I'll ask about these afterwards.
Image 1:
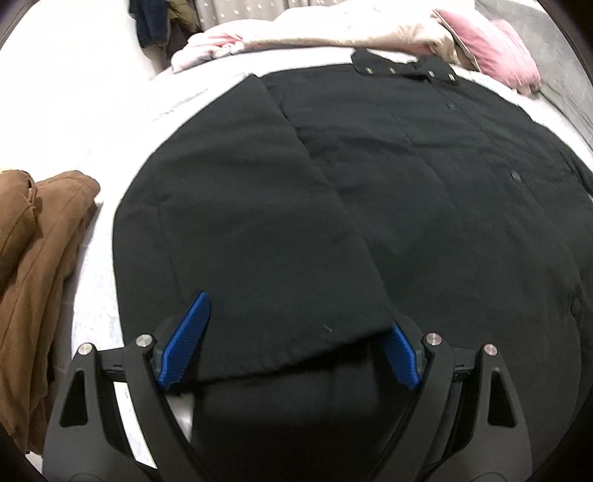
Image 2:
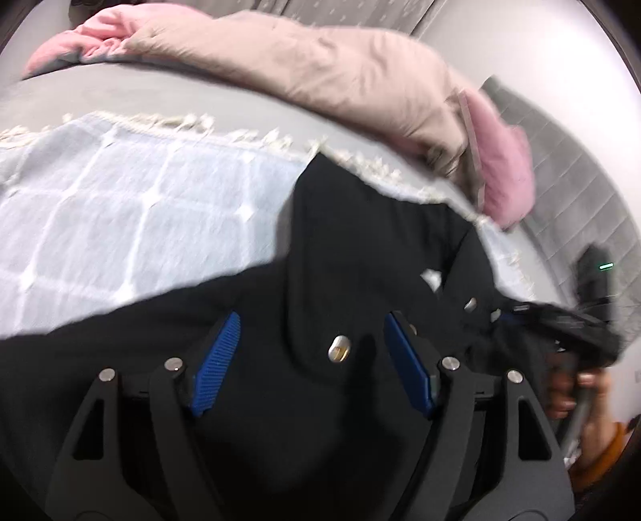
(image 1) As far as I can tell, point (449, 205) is 14.3 cm from the camera.
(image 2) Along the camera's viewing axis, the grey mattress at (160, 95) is 20.8 cm out.
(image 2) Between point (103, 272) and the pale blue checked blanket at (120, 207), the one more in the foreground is point (103, 272).
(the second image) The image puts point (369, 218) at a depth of 17.0 cm.
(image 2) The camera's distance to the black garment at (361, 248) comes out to 14.7 cm.
